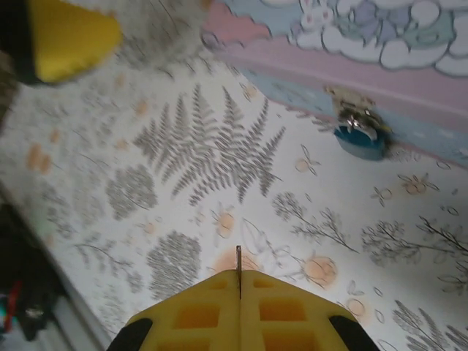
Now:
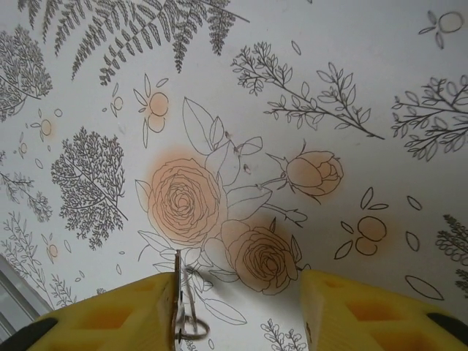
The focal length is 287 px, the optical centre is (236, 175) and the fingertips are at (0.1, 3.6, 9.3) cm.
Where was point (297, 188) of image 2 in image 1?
[311, 279]
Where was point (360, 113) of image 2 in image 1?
[344, 237]
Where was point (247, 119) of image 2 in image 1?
[280, 235]
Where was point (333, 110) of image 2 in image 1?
[330, 233]
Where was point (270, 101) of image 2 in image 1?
[294, 225]
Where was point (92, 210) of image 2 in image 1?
[173, 286]
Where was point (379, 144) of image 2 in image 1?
[356, 255]
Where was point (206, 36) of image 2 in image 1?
[258, 185]
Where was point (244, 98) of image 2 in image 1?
[279, 222]
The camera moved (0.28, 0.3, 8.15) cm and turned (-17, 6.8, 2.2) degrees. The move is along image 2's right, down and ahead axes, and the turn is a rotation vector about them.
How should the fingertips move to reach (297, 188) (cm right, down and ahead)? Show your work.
Same point in image 1: (311, 279)
Lens distortion: small
Without the rotation = (311, 279) rotated by (17, -6.8, -2.2) degrees = (274, 186)
Shift in x = 274 − 297 = -23 px
Pixels from centre = 274 − 236 = 38 px
Depth = (focal length × move right − pixels from centre × move ahead) ÷ shift = (287 × 0.28 − 38 × 8.15) ÷ (-23) = (80.36 − 309.7) ÷ (-23) = -229.34 ÷ (-23) = 10.0 cm
Right of the camera = (x − centre x) × depth ÷ focal length = (297 − 236) × 10.0 ÷ 287 = 2.1 cm
Down from the camera = (y − centre y) × depth ÷ focal length = (188 − 175) × 10.0 ÷ 287 = 0.5 cm
Offset = (right, down, depth) − fingertips = (2.1, 0.5, 10.0) − (0.1, 3.6, 9.3) = (2.0, -3.1, 0.7) cm
Between the fingers? no
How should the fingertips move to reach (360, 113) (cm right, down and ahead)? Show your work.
Same point in image 1: (344, 237)
Lens distortion: small
Without the rotation = (344, 237) rotated by (17, -6.8, -2.2) degrees = (306, 147)
Shift in x = 306 − 360 = -54 px
Pixels from centre = 306 − 236 = 70 px
Depth = (focal length × move right − pixels from centre × move ahead) ÷ shift = (287 × 0.28 − 70 × 8.15) ÷ (-54) = (80.36 − 570.5) ÷ (-54) = -490.14 ÷ (-54) = 9.1 cm
Right of the camera = (x − centre x) × depth ÷ focal length = (360 − 236) × 9.1 ÷ 287 = 3.9 cm
Down from the camera = (y − centre y) × depth ÷ focal length = (113 − 175) × 9.1 ÷ 287 = -2.0 cm
Offset = (right, down, depth) − fingertips = (3.9, -2.0, 9.1) − (0.1, 3.6, 9.3) = (3.8, -5.6, -0.2) cm
Between the fingers? no
